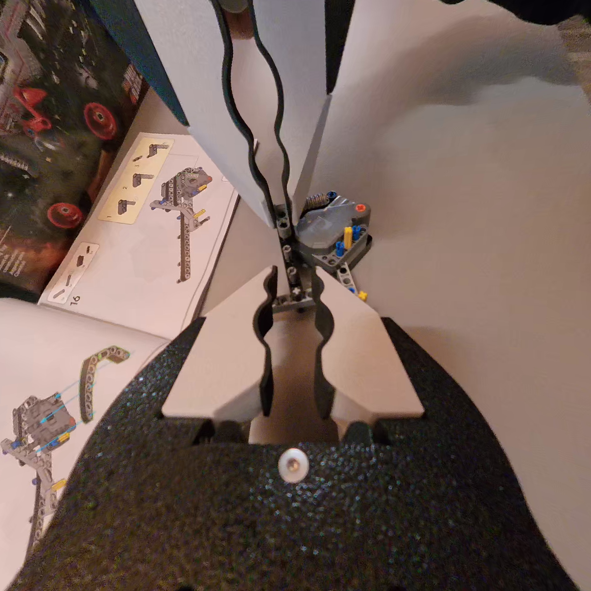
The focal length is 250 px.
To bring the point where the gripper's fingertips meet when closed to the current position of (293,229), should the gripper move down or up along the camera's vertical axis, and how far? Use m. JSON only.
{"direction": "up", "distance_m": 0.029}

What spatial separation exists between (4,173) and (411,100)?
32.9cm

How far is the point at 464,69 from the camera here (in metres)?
0.245

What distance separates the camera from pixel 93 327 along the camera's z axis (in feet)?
0.531

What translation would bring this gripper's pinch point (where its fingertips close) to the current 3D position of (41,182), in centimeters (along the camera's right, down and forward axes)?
(-18.9, -7.0, 3.2)

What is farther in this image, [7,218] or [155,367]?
[7,218]

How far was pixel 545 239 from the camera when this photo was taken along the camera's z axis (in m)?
0.176

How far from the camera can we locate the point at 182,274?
0.626 feet

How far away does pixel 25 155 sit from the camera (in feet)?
0.571

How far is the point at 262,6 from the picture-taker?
85 mm

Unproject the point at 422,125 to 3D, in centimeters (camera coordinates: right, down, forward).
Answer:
(11.5, -15.4, 22.5)

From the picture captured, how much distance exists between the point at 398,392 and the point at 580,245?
0.681ft

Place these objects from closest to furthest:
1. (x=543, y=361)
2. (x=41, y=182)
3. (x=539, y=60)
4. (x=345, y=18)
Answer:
1. (x=345, y=18)
2. (x=543, y=361)
3. (x=41, y=182)
4. (x=539, y=60)

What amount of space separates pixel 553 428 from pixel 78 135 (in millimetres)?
393

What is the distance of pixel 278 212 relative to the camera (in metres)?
0.150

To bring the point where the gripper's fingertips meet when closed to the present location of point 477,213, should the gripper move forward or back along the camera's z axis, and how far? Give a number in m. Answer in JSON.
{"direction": "forward", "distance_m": 0.036}

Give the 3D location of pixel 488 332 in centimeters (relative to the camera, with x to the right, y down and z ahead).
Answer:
(12.2, 2.4, 15.8)

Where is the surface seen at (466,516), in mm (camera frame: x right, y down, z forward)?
(30, 39, 44)

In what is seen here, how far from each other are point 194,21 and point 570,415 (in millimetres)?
254

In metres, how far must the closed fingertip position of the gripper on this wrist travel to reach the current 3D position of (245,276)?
0.052

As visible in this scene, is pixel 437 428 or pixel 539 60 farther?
pixel 539 60

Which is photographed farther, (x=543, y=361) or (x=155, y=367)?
(x=543, y=361)

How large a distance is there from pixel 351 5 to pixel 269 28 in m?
0.030

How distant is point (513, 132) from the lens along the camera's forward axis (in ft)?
0.696

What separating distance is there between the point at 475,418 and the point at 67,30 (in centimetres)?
35.1

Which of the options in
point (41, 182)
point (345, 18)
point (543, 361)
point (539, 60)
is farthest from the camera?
point (539, 60)

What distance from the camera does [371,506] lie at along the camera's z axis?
0.146ft
